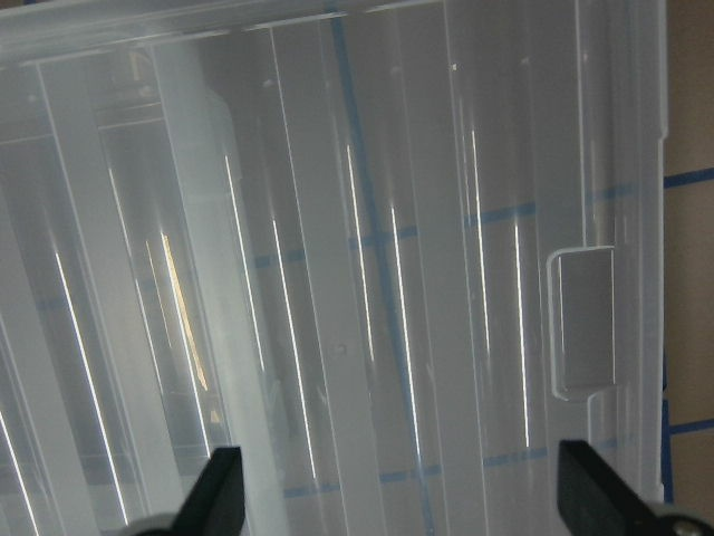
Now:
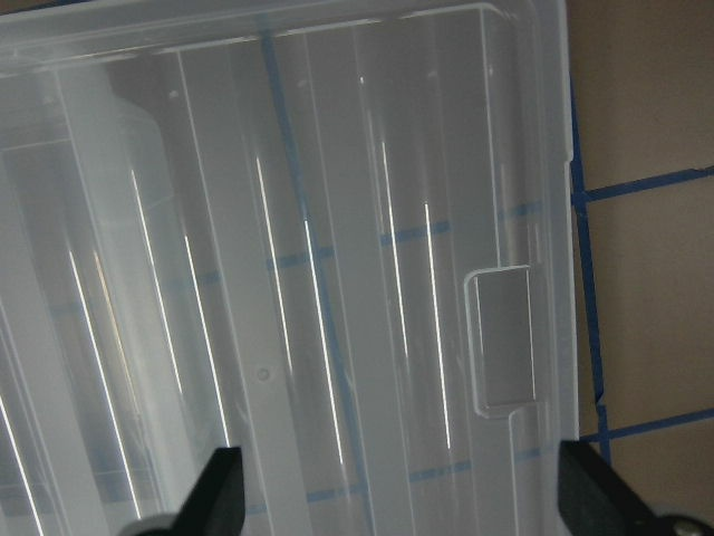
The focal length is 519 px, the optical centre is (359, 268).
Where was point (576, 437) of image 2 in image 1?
[658, 426]
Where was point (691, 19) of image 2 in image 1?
out of view
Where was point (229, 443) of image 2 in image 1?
[305, 420]
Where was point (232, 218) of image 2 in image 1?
[317, 195]
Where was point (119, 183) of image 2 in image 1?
[209, 159]
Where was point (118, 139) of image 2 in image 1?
[210, 115]
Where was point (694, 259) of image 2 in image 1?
out of view
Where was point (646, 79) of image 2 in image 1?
out of view
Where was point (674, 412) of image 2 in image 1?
out of view
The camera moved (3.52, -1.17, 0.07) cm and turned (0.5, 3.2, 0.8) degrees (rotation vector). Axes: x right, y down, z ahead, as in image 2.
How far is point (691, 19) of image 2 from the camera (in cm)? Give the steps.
Same point in image 1: out of view, so can't triangulate
Depth ≈ 42.8 cm
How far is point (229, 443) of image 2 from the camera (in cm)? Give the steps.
Same point in image 1: (305, 420)
Lens distortion: small
Corrected for the turn = (305, 420) rotated by (-0.5, -3.2, -0.8) degrees = (278, 427)
Parallax in x = 278 - 229 = 49 px
Pixels from centre = 278 - 359 = -81 px
Depth = (focal length · move right - pixels from centre · move ahead) / parallax = (519 · 3.52 - (-81) · 0.07) / 49 = (1826.88 - (-5.67)) / 49 = 1832.55 / 49 = 37.4 cm
